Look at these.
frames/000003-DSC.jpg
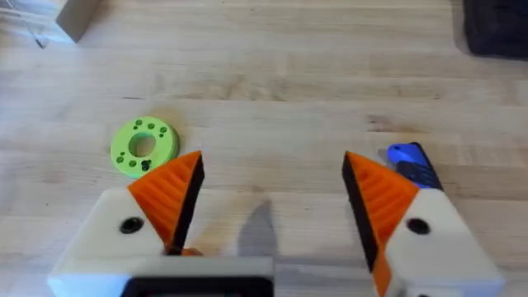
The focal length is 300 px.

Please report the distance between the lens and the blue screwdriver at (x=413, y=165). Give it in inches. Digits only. 14.9
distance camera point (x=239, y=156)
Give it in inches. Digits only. 16.8
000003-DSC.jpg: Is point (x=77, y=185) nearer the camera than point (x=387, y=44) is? yes
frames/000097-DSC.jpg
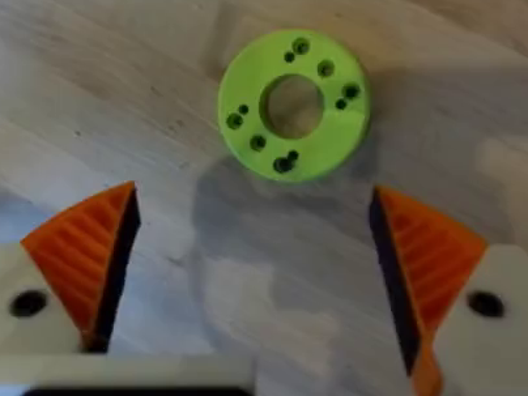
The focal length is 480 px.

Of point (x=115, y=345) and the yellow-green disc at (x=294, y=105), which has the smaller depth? yellow-green disc at (x=294, y=105)
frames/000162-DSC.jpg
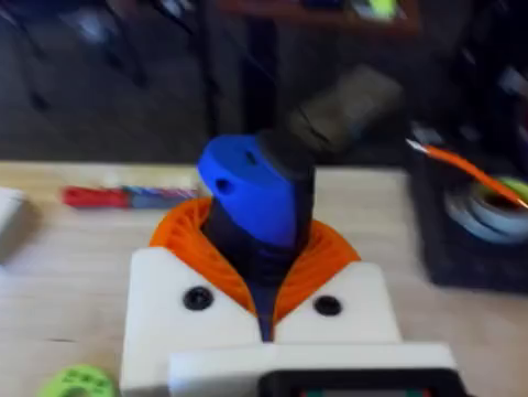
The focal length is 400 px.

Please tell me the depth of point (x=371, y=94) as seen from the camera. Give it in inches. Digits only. 87.2
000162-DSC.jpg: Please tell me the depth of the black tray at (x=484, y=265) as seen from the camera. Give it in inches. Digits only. 22.7
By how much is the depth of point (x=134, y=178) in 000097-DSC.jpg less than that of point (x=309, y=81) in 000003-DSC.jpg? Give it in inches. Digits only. 5.8
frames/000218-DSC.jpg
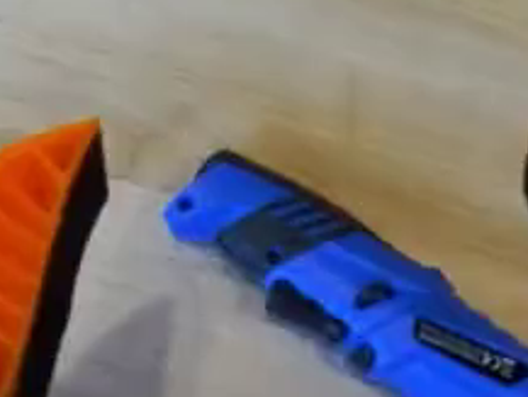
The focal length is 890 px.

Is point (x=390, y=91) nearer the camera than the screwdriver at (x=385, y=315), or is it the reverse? screwdriver at (x=385, y=315)
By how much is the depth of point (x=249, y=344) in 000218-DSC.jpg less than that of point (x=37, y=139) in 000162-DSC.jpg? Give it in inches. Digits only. 65.5
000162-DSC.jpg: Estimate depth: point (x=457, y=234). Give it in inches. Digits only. 23.8
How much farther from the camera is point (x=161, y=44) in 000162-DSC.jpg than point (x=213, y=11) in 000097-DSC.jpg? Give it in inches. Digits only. 90.9
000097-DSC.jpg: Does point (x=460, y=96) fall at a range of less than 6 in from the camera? no
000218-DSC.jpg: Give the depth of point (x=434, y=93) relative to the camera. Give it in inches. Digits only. 17.7
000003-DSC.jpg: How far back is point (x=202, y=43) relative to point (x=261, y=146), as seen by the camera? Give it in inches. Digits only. 2.7
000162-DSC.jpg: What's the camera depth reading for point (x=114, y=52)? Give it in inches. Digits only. 99.6
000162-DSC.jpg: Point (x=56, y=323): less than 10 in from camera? no
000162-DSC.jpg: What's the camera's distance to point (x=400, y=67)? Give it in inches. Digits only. 102.4
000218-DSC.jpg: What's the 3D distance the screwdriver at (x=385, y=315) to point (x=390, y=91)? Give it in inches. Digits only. 5.1
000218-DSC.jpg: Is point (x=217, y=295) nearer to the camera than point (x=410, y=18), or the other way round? point (x=217, y=295)
